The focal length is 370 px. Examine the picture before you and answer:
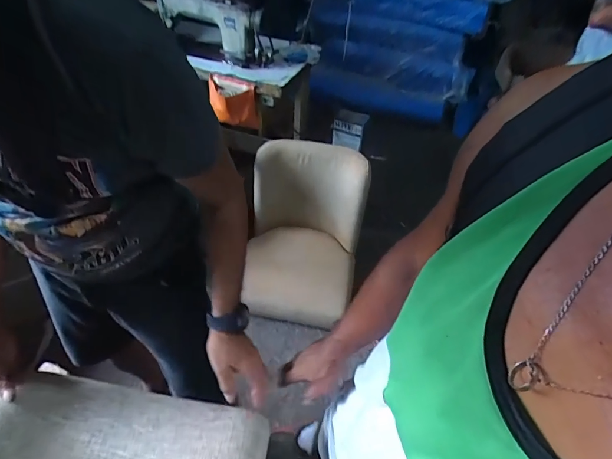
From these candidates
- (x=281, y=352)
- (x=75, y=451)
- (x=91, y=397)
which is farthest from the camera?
(x=281, y=352)

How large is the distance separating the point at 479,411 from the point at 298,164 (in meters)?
1.405

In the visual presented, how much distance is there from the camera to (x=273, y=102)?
156.2cm

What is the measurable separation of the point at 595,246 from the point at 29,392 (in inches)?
32.49

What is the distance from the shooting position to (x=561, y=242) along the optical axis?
8.10 inches

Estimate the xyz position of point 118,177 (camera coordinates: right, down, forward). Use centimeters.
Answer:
(-22.4, -6.2, 44.1)

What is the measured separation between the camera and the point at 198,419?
2.190ft

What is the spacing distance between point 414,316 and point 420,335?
0.068 ft

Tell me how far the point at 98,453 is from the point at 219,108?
49.92 inches

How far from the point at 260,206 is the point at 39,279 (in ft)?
3.458

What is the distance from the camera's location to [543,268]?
213 millimetres

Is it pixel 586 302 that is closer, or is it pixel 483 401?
pixel 586 302

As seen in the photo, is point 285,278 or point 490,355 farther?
point 285,278

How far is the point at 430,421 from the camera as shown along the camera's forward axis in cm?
29.0

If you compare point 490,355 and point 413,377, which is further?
point 413,377

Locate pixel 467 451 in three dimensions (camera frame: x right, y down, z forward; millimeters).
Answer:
(111, 153, 255)

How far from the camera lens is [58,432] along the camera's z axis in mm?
616

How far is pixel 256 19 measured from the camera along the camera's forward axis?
134.1 centimetres

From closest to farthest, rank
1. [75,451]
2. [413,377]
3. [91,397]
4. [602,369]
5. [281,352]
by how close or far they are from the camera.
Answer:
[602,369] → [413,377] → [75,451] → [91,397] → [281,352]

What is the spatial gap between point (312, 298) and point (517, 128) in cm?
143.8

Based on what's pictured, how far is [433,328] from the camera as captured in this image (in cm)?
29.5

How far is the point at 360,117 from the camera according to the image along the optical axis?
1800mm

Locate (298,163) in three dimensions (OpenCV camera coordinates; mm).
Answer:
(-32, -281, 1576)
